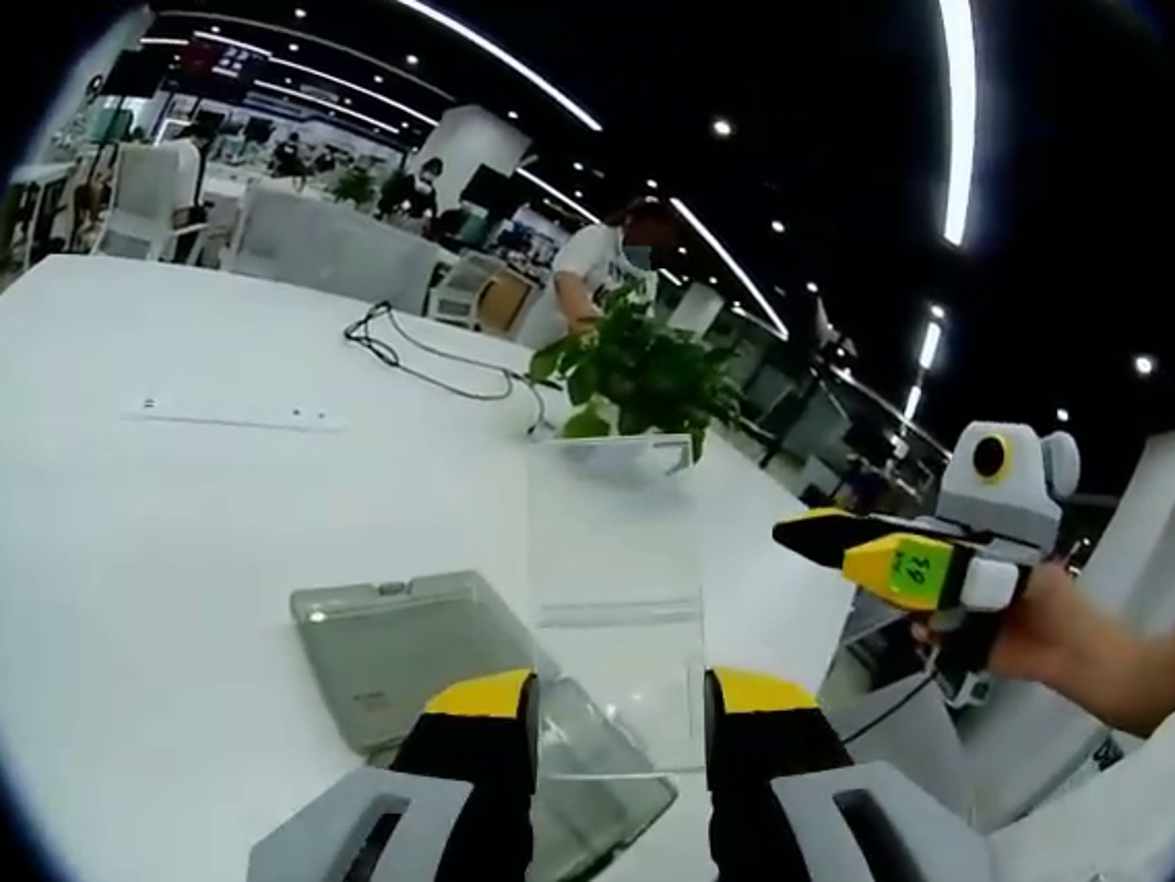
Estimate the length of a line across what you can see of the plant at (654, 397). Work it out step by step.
Actual span ≈ 27.0 cm
Edges: (566, 339), (706, 431)
Span in the image = √((706 − 566)² + (431 − 339)²) = 168 px
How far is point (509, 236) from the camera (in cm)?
460.4
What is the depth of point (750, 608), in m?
0.634
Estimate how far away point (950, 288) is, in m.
2.699
